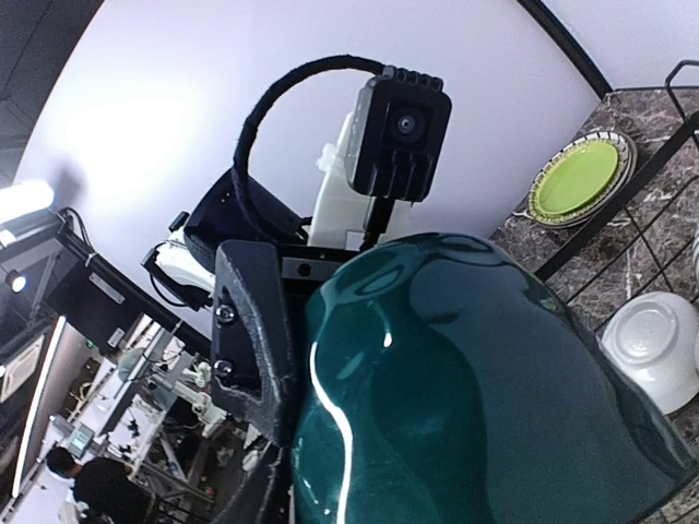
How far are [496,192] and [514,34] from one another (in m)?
0.336

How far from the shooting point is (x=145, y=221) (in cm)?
70.3

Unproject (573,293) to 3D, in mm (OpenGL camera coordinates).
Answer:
(301, -39, -416)

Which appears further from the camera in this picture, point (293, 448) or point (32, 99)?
point (32, 99)

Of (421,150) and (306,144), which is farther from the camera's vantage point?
(306,144)

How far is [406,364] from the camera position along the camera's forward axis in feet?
0.241

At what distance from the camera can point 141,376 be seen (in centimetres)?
85.2

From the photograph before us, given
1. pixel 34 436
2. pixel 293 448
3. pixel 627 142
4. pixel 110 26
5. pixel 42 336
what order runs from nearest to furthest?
pixel 293 448 < pixel 627 142 < pixel 110 26 < pixel 34 436 < pixel 42 336

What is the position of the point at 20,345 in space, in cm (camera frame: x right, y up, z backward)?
(-412.9, -106.8, -353.7)

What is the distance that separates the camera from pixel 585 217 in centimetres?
43.7

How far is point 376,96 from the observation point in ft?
0.445

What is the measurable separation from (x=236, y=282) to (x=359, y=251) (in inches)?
3.08

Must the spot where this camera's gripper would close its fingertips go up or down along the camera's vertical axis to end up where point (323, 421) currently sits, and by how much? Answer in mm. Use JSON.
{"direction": "up", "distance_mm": 19}

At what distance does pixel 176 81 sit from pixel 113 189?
0.852 feet

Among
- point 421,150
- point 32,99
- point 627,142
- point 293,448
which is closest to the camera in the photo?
point 293,448

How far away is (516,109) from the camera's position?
652 mm

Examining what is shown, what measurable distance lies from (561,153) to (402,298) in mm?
618

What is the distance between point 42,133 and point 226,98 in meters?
0.456

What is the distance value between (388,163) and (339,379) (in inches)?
3.92

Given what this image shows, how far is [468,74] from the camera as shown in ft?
2.065

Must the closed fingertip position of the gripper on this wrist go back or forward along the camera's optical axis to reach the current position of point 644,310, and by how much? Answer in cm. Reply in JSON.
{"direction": "forward", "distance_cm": 14.2}

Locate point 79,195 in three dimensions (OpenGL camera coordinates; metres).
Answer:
(-0.570, 0.147, -0.675)

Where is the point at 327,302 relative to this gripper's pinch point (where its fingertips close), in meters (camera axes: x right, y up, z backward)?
(-0.004, 0.042, -0.001)

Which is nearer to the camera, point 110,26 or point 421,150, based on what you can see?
point 421,150

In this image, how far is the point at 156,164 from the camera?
0.666 meters

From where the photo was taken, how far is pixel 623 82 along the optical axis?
21.69 inches

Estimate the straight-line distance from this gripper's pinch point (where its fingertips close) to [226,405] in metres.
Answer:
0.050
